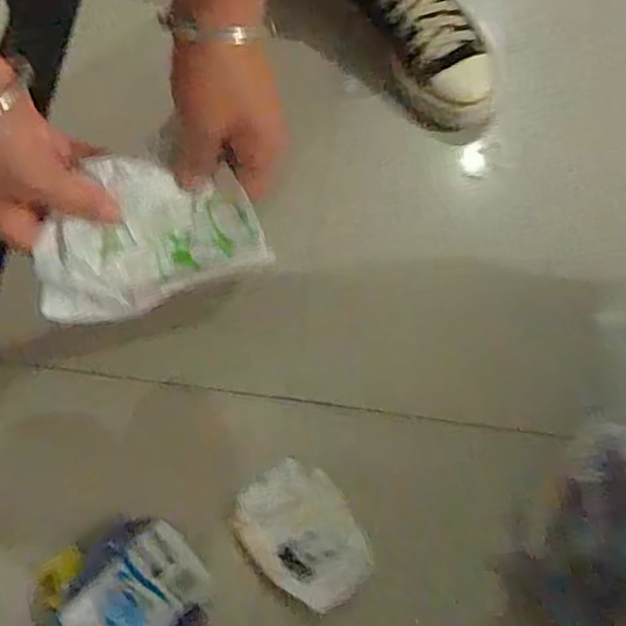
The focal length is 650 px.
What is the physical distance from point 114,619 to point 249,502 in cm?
13.1

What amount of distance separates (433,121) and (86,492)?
47.5 centimetres

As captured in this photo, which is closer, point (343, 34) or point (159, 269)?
point (159, 269)

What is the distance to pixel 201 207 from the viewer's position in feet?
1.279

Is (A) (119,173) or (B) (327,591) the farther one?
(B) (327,591)

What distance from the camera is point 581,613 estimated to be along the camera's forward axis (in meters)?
0.474

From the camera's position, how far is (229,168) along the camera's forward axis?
382 millimetres

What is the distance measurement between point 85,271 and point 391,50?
40.3 cm

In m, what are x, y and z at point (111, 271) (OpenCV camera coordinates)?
(-0.119, -0.024, 0.379)

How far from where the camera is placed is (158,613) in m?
0.485

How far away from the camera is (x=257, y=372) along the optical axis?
23.50 inches

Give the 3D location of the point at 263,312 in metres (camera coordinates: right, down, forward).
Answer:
(-0.048, -0.001, 0.626)

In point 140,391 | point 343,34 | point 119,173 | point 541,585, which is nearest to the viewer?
point 119,173

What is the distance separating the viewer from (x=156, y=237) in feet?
1.280

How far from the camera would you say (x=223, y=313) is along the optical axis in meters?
0.618

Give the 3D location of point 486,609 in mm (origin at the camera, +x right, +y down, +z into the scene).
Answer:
(136, 231, 508)

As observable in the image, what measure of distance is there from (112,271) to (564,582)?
396mm

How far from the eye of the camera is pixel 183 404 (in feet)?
1.906

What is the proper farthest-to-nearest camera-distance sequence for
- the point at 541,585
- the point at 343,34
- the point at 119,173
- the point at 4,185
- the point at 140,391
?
1. the point at 343,34
2. the point at 140,391
3. the point at 541,585
4. the point at 119,173
5. the point at 4,185

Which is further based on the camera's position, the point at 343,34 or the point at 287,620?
the point at 343,34

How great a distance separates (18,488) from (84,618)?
13.8 cm

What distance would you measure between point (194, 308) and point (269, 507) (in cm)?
19.9

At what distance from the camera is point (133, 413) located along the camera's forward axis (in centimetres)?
58.1
